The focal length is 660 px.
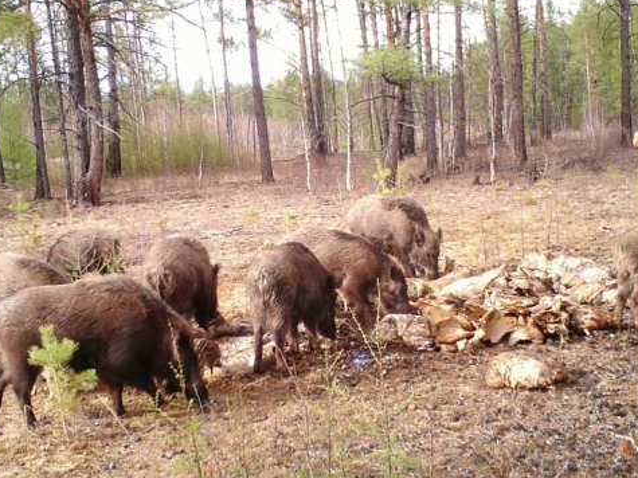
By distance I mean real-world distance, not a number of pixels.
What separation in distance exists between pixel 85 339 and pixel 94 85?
13027mm

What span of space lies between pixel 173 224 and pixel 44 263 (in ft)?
20.2

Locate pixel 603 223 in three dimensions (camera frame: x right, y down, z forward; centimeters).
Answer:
(405, -22, 979)

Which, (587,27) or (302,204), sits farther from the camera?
(587,27)

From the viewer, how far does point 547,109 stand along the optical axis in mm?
27589

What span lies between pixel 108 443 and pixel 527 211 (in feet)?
29.9

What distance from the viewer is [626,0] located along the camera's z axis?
17.4 m

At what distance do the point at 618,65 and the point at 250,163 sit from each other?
21.3 meters

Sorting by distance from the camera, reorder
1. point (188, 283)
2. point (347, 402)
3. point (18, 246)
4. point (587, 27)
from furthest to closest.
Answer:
point (587, 27), point (18, 246), point (188, 283), point (347, 402)

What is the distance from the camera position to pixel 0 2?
15066mm

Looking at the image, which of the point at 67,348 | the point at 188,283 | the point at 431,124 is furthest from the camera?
the point at 431,124

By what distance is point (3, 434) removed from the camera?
4.12 m

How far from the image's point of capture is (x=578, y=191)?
13510 mm

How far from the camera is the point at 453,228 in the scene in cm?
1063

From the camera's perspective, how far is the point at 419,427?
12.7ft

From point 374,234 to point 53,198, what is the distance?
12.7 meters

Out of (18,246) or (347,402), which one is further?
(18,246)

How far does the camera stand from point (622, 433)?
3663 mm

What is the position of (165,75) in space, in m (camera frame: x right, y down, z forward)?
(-3.99, -4.23, 16.97)

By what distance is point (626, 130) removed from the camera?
19.9 metres

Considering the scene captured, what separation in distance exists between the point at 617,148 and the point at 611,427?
753 inches

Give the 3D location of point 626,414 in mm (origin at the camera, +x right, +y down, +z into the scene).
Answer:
(1739, 998, 3894)

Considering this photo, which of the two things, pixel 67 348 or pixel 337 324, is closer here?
pixel 67 348
